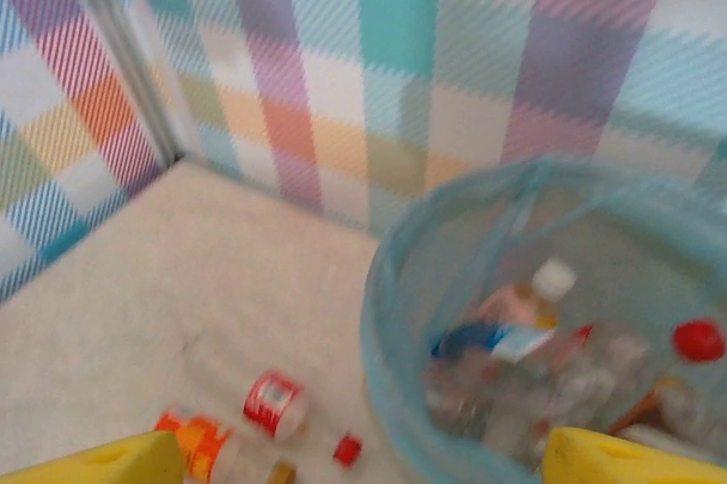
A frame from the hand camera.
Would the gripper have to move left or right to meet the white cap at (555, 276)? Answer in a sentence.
From the hand's current position, the white cap at (555, 276) is to the right.
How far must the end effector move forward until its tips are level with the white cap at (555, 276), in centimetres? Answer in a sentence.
Projected onto the approach axis, the distance from the fingertips to the white cap at (555, 276) comes to 28.8 cm.
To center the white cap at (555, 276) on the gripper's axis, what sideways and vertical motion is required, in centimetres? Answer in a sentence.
The alignment correction needed for the white cap at (555, 276) in the gripper's frame is 16.7 cm right and 10.1 cm down.
